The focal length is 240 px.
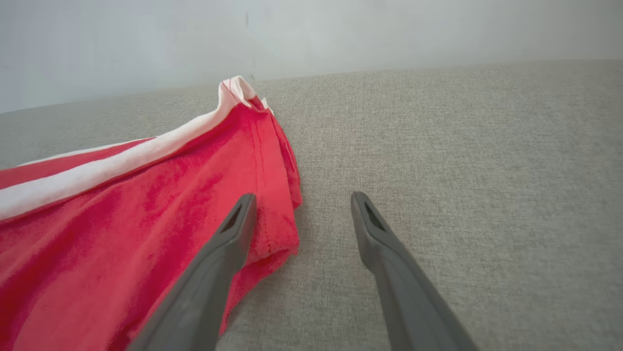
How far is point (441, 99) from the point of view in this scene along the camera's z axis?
0.223 metres

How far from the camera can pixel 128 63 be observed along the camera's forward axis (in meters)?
0.407

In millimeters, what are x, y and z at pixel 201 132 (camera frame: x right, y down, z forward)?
(-84, -32, 185)

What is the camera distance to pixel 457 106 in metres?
0.214

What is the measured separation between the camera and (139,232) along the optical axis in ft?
0.482

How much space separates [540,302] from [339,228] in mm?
110

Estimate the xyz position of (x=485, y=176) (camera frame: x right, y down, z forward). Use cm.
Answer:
(12.3, 0.1, 16.4)

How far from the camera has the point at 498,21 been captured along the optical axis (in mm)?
303

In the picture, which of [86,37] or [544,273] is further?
[86,37]

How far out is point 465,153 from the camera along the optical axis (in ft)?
0.585

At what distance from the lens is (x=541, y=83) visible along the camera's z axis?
22.2 cm

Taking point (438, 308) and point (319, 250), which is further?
point (319, 250)

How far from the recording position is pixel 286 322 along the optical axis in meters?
0.123

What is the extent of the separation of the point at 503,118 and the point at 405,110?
8.0 cm

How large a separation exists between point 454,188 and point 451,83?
13.4 centimetres

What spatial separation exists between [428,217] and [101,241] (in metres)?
0.204

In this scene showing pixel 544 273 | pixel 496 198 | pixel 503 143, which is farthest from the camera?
pixel 503 143
